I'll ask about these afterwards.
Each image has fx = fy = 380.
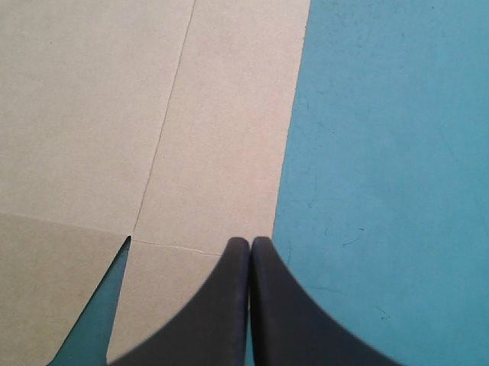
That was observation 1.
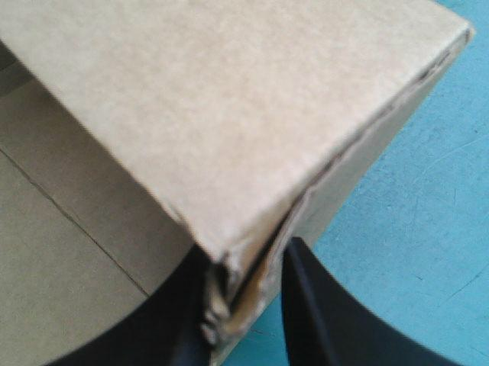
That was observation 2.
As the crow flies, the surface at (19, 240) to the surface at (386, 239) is 9.7 inches.
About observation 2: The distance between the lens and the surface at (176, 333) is 2.7 inches.
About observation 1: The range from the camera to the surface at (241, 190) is 11.3 inches.
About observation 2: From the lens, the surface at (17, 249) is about 10.0 inches away.
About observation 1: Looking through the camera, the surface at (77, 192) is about 10.8 inches away.
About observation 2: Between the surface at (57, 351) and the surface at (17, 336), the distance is 1.1 inches.
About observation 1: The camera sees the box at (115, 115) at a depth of 11.5 inches.
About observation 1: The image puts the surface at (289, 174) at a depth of 11.6 inches.
